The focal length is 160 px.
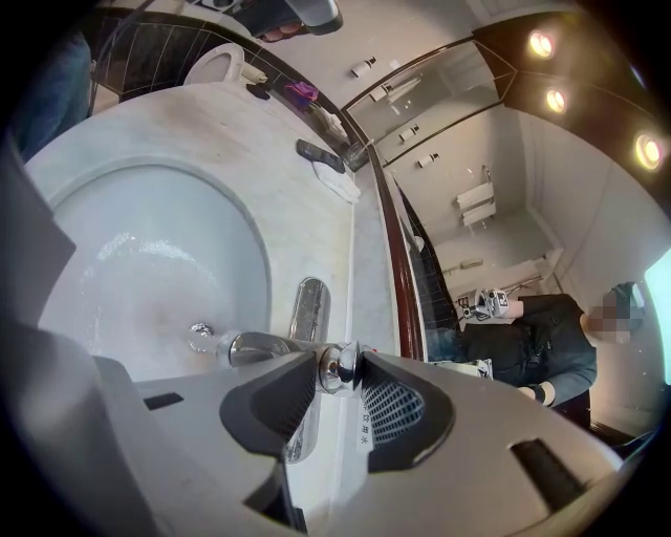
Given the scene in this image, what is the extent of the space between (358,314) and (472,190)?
158.1cm

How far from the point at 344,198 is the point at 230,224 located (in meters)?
0.356

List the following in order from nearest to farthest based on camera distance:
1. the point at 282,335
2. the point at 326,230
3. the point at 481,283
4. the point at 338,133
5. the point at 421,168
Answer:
the point at 282,335, the point at 326,230, the point at 338,133, the point at 421,168, the point at 481,283

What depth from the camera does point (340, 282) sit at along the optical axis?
1.045 ft

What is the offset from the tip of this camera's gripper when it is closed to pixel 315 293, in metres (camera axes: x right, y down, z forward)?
(-0.029, -0.018, 0.150)

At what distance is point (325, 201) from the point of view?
39.1 centimetres

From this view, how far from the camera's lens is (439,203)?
1.266 metres

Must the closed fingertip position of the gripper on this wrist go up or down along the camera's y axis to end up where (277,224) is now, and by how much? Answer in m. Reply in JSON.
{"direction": "up", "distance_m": 0.132}

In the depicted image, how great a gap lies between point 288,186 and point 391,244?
0.250 meters

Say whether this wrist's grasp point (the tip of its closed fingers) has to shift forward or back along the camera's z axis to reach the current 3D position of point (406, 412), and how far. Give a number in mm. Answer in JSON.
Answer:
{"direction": "back", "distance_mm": 52}

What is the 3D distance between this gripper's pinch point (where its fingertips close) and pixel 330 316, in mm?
164

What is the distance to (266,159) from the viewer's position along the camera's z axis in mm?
281

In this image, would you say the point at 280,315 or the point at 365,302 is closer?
the point at 280,315

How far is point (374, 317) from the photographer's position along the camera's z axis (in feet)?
0.857

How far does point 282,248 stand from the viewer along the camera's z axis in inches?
9.64

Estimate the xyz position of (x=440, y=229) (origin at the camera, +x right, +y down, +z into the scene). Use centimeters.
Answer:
(111.8, -45.8, 149.3)

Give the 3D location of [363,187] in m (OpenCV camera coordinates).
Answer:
(0.098, -0.314, 0.542)

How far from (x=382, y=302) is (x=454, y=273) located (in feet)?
5.411

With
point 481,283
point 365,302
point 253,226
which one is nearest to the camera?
point 253,226

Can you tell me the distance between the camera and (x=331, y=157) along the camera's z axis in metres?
0.456

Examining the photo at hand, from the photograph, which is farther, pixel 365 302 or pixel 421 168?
pixel 421 168

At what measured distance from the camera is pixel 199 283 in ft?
0.769

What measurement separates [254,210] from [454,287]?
1.799 m

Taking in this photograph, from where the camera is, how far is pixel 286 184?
303 mm

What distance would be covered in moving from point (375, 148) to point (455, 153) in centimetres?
79.0

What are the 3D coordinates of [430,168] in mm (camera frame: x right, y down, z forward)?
(757, -838, 1037)

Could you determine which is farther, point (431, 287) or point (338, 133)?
point (431, 287)
